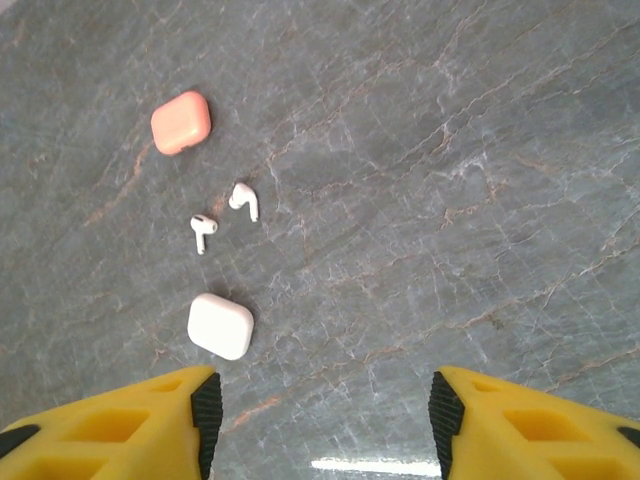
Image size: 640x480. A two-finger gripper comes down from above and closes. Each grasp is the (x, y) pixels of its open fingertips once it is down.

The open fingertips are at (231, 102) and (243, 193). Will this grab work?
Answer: No

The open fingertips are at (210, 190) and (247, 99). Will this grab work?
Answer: No

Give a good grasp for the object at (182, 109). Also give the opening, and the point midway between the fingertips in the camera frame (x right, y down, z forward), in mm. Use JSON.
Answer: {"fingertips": [[173, 170], [205, 83]], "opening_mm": 83, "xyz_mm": [-122, -98, 352]}

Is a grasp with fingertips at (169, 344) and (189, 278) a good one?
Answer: No

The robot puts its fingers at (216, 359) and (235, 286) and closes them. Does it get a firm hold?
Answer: Yes

